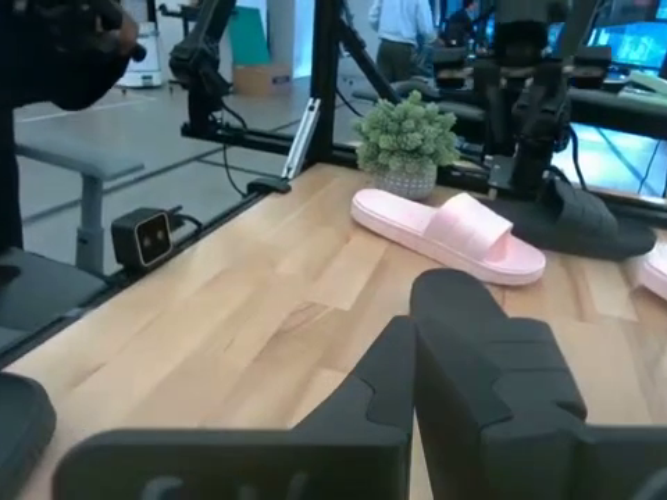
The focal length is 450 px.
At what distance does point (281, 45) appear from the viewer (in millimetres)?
4625

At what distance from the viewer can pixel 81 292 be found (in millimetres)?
443

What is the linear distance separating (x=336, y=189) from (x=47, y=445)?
19.69 inches

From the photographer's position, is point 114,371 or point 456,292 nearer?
point 114,371

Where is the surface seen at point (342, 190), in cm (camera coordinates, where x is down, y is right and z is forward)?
(-9.0, 1.5, 69.4)

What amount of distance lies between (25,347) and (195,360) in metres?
0.12

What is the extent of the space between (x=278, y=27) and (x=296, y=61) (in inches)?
14.13

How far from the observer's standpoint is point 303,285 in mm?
450

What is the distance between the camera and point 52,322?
1.219ft

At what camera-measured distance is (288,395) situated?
32.0 centimetres

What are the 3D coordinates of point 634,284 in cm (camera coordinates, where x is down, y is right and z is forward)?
(4.0, 35.0, 49.3)

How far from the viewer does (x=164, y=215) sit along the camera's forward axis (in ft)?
1.52

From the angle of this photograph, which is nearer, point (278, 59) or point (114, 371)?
point (114, 371)

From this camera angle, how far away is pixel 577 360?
0.37 m

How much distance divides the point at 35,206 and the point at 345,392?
2850 mm

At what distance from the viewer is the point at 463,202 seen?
1.685 feet

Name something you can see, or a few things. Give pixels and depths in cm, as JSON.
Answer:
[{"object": "small green plant", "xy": [406, 136], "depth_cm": 60.0}, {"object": "pink slide", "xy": [448, 229], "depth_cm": 49.7}]

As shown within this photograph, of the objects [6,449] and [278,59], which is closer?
[6,449]
